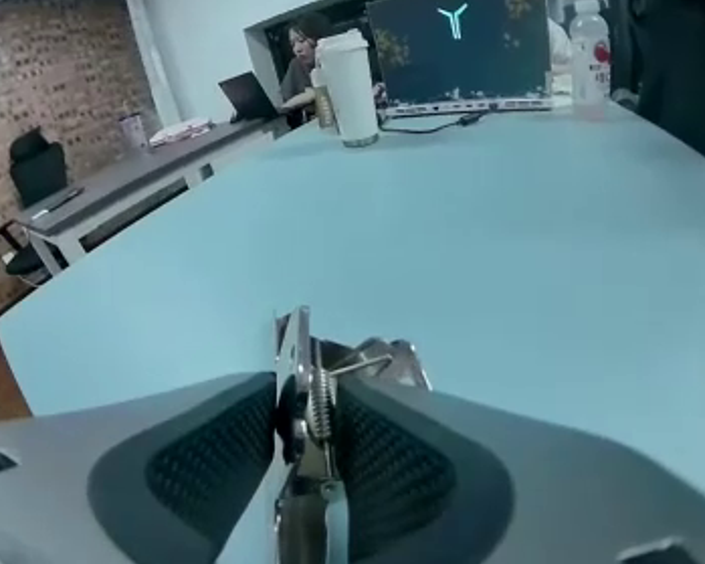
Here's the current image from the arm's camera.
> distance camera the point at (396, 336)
7.6 in
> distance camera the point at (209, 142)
36.2 in
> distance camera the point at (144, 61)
66.2 in
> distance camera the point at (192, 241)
13.7 in
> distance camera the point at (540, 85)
18.4 in
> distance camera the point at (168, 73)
74.1 in
